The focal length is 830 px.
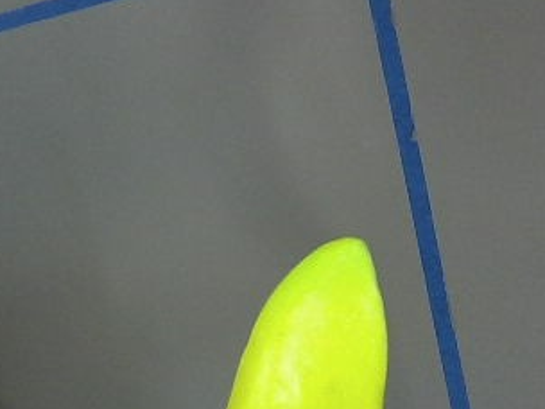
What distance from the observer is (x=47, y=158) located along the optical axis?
49.6 cm

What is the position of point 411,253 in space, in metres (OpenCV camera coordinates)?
(0.069, 0.024, 0.418)

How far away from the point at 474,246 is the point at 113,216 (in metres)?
0.21

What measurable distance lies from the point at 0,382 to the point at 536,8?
1.402 feet

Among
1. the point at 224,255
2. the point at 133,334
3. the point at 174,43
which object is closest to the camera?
the point at 174,43

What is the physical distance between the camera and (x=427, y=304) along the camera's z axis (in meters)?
0.42

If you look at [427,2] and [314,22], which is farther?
[314,22]

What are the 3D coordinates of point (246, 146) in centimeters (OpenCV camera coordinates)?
(-1.4, -3.1, 43.7)

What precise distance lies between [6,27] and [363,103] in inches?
8.69

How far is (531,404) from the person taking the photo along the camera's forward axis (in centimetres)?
41.8

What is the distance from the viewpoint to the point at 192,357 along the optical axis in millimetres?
498

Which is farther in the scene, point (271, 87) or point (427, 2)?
point (271, 87)

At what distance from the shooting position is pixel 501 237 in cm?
39.7

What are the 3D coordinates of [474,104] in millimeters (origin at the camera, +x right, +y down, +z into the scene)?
(93, -46, 382)

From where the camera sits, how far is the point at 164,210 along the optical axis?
0.47 meters

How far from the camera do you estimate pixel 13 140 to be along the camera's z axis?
19.79 inches

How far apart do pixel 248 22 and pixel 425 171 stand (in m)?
0.12

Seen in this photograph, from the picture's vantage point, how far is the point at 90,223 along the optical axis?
497 mm

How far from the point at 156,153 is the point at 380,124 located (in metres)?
0.13

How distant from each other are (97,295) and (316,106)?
0.639ft

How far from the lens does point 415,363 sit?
1.433 feet

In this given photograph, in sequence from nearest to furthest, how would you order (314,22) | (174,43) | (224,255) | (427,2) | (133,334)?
(427,2) < (314,22) < (174,43) < (224,255) < (133,334)
